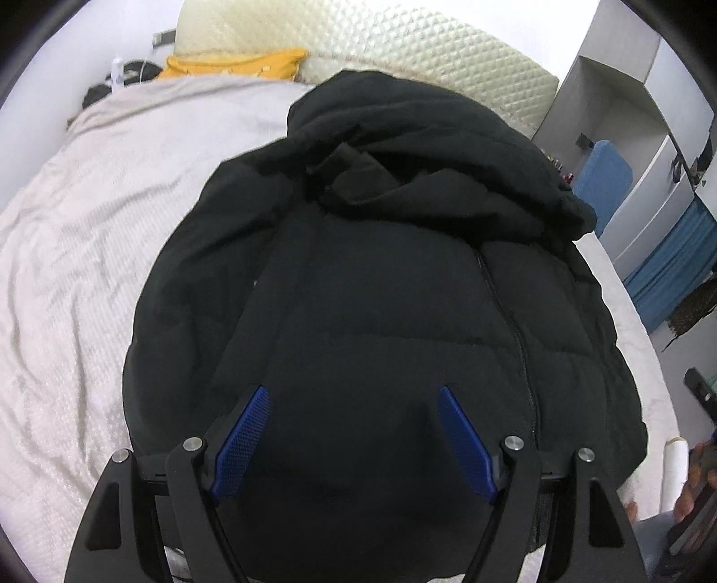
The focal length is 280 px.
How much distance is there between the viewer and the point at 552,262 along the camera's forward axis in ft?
0.965

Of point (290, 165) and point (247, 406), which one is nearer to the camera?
point (247, 406)

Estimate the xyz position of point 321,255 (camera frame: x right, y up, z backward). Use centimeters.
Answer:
(-2.5, 4.2, -19.6)

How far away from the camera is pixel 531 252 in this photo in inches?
10.94

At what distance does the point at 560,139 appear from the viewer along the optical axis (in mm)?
931

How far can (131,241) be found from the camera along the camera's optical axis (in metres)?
0.222

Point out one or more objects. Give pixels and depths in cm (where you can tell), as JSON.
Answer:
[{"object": "yellow pillow", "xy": [233, 65]}, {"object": "large black padded jacket", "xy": [381, 292], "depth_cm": 18.2}, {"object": "pale cover", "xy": [81, 269]}]

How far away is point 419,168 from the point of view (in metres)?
0.225

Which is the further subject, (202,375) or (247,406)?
(202,375)

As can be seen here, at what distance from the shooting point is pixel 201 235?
151mm

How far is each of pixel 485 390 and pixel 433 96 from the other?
285mm

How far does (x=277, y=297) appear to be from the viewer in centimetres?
17.0

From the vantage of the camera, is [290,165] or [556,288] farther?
[556,288]

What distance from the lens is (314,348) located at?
155 millimetres

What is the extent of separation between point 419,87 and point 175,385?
0.345m

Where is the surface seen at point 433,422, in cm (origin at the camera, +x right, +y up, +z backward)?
(4.3, -6.0, -14.1)

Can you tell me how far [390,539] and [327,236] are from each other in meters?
0.208

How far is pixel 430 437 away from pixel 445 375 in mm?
39
